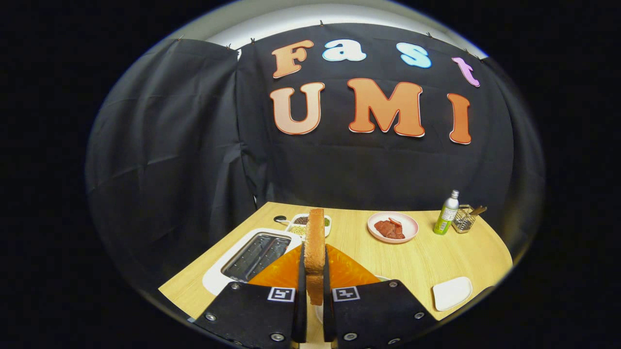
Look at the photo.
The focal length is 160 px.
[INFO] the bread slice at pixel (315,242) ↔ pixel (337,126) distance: 0.721m
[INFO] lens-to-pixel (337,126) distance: 0.731m
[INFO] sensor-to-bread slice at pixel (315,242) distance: 0.118m
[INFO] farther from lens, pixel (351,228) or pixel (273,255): Pixel (351,228)
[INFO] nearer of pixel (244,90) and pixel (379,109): Pixel (379,109)
